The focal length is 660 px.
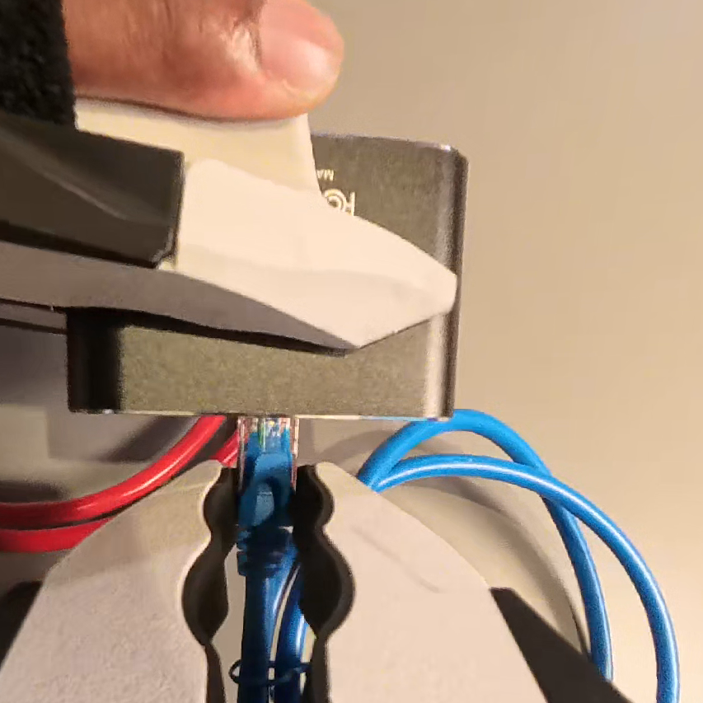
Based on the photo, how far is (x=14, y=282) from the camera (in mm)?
104

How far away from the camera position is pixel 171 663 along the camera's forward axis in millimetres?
72

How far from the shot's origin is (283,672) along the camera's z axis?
125 mm

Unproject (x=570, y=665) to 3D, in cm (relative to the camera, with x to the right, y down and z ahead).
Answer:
(2.7, 3.9, 7.8)

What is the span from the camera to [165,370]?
11.6 cm

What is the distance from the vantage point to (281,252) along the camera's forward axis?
0.337ft

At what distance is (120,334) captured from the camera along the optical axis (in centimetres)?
11.5

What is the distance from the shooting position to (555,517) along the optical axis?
214mm

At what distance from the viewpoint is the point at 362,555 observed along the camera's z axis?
96mm

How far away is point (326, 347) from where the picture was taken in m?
0.126
